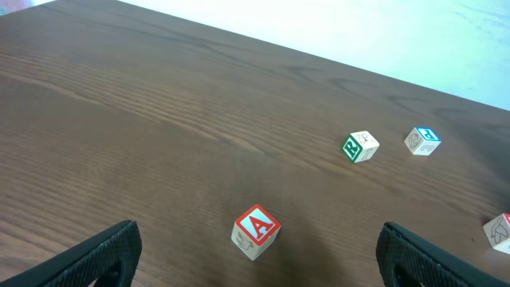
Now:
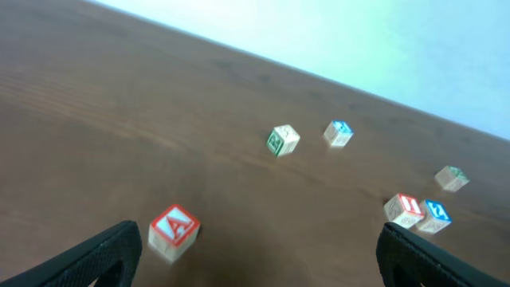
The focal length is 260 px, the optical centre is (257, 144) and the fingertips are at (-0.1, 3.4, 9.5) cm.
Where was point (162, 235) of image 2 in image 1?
[245, 233]
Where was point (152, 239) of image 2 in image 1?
[235, 237]
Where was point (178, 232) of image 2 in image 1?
[260, 232]
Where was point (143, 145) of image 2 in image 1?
[224, 147]
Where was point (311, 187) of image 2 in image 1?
[392, 198]
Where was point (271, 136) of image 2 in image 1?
[347, 142]
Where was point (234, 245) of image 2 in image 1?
[312, 251]
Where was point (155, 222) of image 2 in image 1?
[239, 220]
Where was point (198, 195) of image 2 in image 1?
[275, 198]
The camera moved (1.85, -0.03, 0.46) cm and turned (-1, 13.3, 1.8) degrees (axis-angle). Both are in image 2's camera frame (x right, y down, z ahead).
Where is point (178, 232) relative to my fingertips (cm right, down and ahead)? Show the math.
Same point in image 1: (260, 232)
Lens distortion: small
With the camera's turn undone = (260, 232) rotated by (1, -13.3, -1.8) degrees = (202, 230)
Disparity in x = 202 - 178 = 24 px
Pixels from centre = 202 - 257 = -55 px
Depth = (focal length * move right - pixels from centre * move ahead) / disparity = (260 * 1.85 - (-55) * 0.46) / 24 = (481 - (-25.3)) / 24 = 506.3 / 24 = 21.1 cm
Right of the camera = (x - centre x) * depth / focal length = (178 - 257) * 21.1 / 260 = -6.4 cm
Down from the camera = (y - centre y) * depth / focal length = (232 - 144) * 21.1 / 260 = 7.1 cm
Offset = (right, down, depth) - fingertips = (-6.4, 7.1, 21.1) - (-0.1, 3.4, 9.5) = (-6.3, 3.7, 11.6) cm
Between the fingers? no
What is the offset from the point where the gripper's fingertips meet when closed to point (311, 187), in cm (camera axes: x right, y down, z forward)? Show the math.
Same point in image 1: (392, 198)
Lens distortion: small
With the camera's turn undone = (392, 198) rotated by (1, -13.3, -1.8) degrees = (324, 186)
Disparity in x = 324 - 311 = 13 px
Pixels from centre = 324 - 257 = 67 px
Depth = (focal length * move right - pixels from centre * move ahead) / disparity = (260 * 1.85 - 67 * 0.46) / 13 = (481 - 30.82) / 13 = 450.18 / 13 = 34.6 cm
Right of the camera = (x - centre x) * depth / focal length = (311 - 257) * 34.6 / 260 = 7.2 cm
Down from the camera = (y - centre y) * depth / focal length = (187 - 144) * 34.6 / 260 = 5.7 cm
Offset = (right, down, depth) - fingertips = (7.2, 5.7, 34.6) - (-0.1, 3.4, 9.5) = (7.3, 2.3, 25.1) cm
Between the fingers? no
